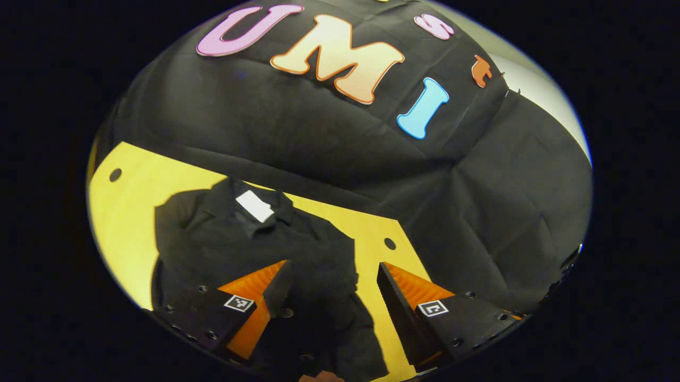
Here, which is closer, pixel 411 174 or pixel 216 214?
pixel 216 214

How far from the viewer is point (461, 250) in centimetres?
67.0

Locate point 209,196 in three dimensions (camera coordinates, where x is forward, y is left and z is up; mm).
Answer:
(278, 278, -8)

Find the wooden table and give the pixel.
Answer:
(133, 207)

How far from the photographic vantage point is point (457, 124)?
52.6 centimetres

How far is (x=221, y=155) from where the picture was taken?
0.456 m

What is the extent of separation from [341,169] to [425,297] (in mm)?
587

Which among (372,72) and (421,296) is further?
(372,72)

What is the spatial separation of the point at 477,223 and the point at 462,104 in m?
0.630

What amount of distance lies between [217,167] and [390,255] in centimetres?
67.2

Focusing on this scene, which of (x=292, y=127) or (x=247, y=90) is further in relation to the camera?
(x=292, y=127)

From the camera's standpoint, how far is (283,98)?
0.397 m

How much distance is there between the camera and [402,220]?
885 millimetres

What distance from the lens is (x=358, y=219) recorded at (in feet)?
1.802

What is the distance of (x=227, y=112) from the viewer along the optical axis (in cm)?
36.5

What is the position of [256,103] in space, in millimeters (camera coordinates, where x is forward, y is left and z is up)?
(380, 242, 296)

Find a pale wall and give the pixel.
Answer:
[552,111]

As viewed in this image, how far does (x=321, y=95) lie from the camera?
1.375ft

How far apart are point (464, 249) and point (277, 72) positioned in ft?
3.740
